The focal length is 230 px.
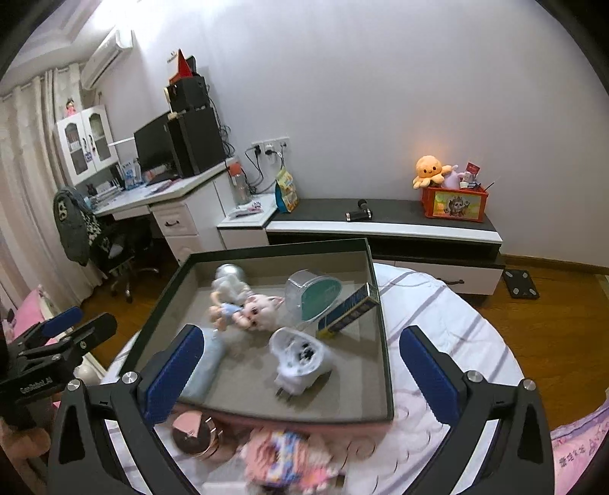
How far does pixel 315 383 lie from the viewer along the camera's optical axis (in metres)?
0.216

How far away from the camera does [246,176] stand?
56.02 inches

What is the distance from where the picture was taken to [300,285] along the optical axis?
26.0cm

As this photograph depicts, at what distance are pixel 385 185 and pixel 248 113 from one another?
2.931 ft

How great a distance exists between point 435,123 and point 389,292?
3.616 ft

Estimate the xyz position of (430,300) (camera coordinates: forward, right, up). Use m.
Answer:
(0.267, 0.169, -0.051)

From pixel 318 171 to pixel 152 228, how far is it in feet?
5.901

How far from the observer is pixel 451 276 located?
959mm

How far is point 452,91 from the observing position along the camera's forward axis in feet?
2.439

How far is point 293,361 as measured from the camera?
20.5 centimetres

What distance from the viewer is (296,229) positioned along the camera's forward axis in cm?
111.4

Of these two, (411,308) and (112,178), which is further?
(112,178)

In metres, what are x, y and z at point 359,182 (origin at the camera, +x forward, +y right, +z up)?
(1.239, 0.335, 0.439)

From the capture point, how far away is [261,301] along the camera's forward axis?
0.257 meters

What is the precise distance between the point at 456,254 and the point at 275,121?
1.174m

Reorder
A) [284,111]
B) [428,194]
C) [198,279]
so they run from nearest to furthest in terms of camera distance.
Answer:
[198,279] → [428,194] → [284,111]

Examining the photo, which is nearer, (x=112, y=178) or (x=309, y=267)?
(x=309, y=267)

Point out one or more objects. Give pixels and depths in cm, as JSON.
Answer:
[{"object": "blurred pink packet", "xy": [289, 457], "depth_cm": 12.6}, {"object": "rose-gold round tin", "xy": [192, 437], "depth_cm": 14.1}, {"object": "pink doll", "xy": [255, 313], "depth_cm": 25.3}, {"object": "dark shallow box", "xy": [382, 335], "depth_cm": 19.5}, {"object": "white cup-like toy", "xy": [299, 356], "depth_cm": 20.9}, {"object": "blue-and-yellow carton", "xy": [348, 310], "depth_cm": 23.4}]
